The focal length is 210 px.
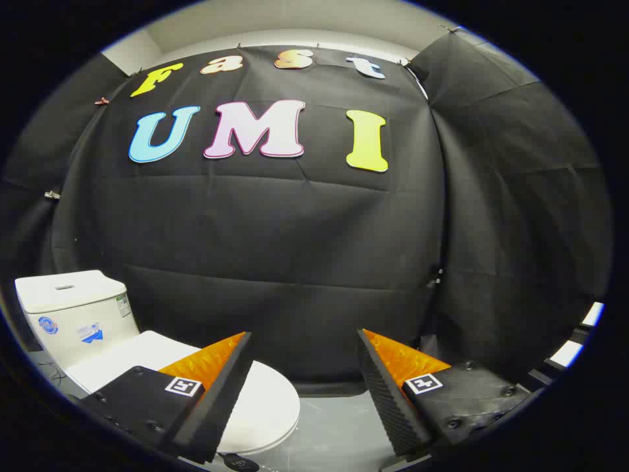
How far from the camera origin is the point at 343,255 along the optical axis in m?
0.707

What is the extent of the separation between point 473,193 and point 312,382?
1.033 meters

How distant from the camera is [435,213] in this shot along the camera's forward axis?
29.54 inches

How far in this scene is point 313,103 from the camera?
2.330 ft

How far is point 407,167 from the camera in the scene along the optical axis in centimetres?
74.9

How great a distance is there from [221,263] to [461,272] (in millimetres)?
836

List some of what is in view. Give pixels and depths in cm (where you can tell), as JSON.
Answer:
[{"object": "white box-shaped cistern", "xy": [75, 314]}, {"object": "small grey push button", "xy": [65, 287]}, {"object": "creased black cloth wall", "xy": [288, 262], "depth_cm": 68.2}, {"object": "pale grey floor", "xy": [333, 429]}, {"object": "small square black-and-white marker", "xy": [183, 385]}, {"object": "glossy white ceramic toilet", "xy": [111, 356]}]

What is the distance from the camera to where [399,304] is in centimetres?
72.8

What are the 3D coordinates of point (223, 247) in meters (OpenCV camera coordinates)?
(-0.295, 0.041, 0.656)

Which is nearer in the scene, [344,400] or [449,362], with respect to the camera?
[449,362]

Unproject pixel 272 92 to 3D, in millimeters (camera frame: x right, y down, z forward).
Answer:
(-167, -690, 693)

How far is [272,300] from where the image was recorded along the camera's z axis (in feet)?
2.190

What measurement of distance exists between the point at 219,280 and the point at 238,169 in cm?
43.8

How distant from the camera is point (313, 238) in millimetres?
698

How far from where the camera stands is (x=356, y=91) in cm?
73.5

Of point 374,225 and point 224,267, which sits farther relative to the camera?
point 374,225

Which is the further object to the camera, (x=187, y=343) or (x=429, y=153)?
(x=429, y=153)

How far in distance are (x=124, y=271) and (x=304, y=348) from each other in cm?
78.1
